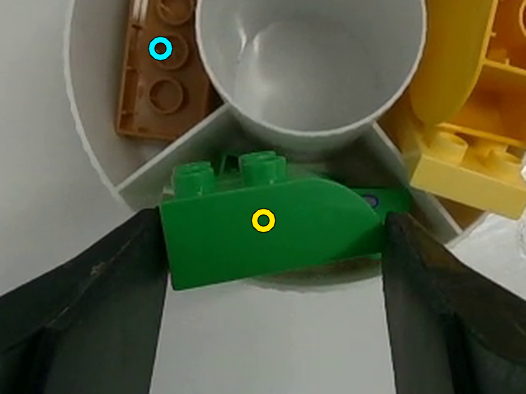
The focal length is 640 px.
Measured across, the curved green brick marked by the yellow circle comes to 2.5 centimeters.
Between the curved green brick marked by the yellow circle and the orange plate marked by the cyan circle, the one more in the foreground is the curved green brick.
